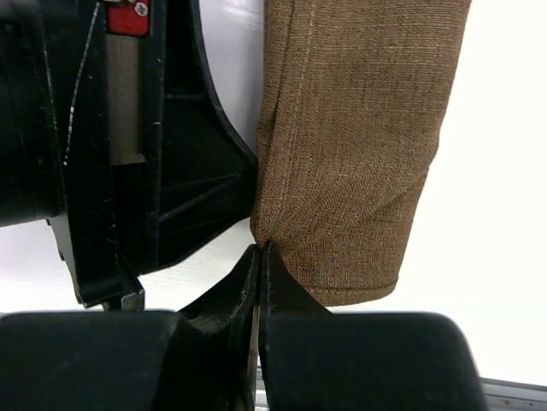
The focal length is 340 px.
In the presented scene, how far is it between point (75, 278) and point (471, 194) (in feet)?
0.655

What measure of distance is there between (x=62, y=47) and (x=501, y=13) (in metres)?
0.186

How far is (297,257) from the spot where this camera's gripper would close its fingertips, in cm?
2.4

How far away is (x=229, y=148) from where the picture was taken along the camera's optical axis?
5.33 inches

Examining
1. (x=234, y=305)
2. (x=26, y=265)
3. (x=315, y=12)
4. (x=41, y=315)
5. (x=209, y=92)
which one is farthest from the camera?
(x=26, y=265)

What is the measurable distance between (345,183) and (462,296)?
0.442ft

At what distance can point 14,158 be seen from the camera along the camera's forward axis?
0.246ft

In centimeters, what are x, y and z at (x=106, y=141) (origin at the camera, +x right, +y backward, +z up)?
(-3.9, -7.7, 1.5)

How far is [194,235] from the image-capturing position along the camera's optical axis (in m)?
0.138

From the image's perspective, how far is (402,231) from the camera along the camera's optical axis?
0.576ft

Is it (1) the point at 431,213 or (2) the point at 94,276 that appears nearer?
(2) the point at 94,276

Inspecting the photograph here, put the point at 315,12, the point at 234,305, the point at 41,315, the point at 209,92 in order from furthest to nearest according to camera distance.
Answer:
the point at 315,12, the point at 209,92, the point at 234,305, the point at 41,315

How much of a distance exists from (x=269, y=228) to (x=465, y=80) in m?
0.125

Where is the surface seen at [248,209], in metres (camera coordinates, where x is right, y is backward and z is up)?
(-0.013, -0.161, -0.001)

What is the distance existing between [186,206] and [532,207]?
201 mm

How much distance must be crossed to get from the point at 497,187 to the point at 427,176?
0.145 ft

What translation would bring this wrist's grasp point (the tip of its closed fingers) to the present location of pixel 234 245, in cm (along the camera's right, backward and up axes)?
(-1.9, -5.0, -0.3)

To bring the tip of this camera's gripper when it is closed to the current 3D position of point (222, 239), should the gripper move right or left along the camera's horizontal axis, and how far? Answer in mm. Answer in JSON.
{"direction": "left", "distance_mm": 25}

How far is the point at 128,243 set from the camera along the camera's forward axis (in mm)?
109

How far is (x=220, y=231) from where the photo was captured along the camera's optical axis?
0.489 ft

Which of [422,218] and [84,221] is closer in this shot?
[84,221]

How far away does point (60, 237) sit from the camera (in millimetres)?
95

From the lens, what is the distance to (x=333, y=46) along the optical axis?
0.476 feet

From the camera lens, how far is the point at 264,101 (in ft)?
0.488

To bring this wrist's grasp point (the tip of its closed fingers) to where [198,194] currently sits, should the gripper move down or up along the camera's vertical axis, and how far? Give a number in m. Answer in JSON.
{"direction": "up", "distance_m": 0.024}

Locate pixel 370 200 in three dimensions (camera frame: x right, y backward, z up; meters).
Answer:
(0.046, -0.162, 0.003)

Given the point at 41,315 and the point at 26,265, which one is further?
the point at 26,265
